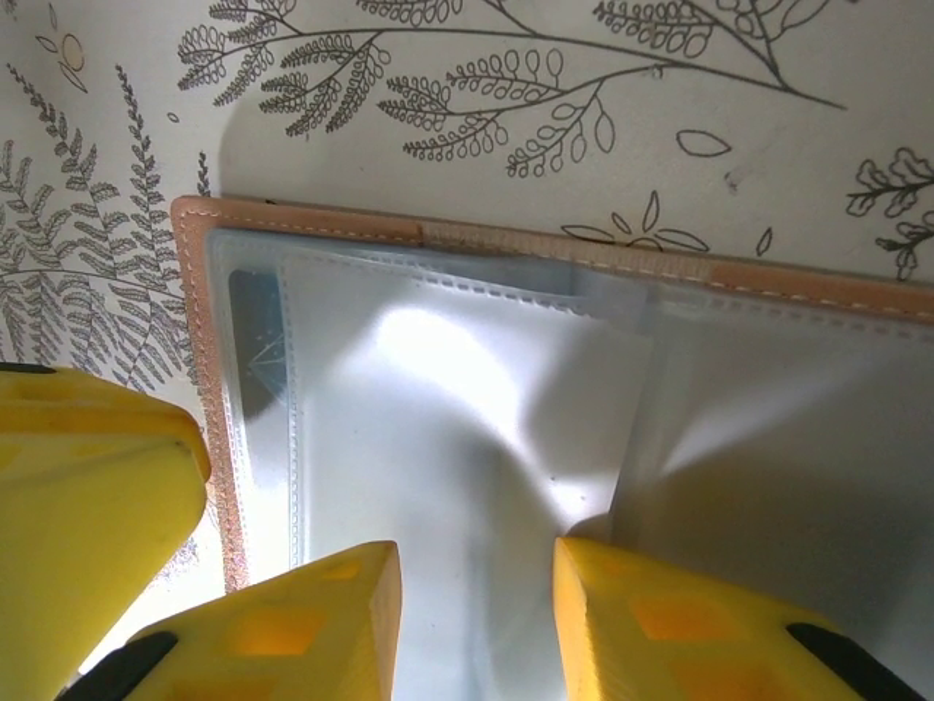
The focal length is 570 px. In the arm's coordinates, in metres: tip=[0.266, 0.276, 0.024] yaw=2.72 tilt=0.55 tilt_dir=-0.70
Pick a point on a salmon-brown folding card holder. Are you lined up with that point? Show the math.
Salmon-brown folding card holder: at (461, 393)
Where the gripper would land: (502, 538)
Error right in the picture ≈ -0.007 m
Error up in the picture ≈ 0.026 m
Picture right, in the arm's axes = (cos(yaw), sin(yaw)) = (cos(2.72), sin(2.72)) = (-0.912, 0.409)
Picture up, in the arm's axes = (-sin(yaw), cos(yaw)) = (-0.409, -0.912)
Move = error right × picture right + error up × picture up = -0.007 × (-0.912, 0.409) + 0.026 × (-0.409, -0.912) = (-0.004, -0.027) m
New position = tip + move = (0.266, 0.276) + (-0.004, -0.027) = (0.262, 0.249) m
Distance to move = √((-0.004)² + (-0.027)²) = 0.027 m
Lined up (within 0.02 m)? 0.027 ≥ 0.02, so no
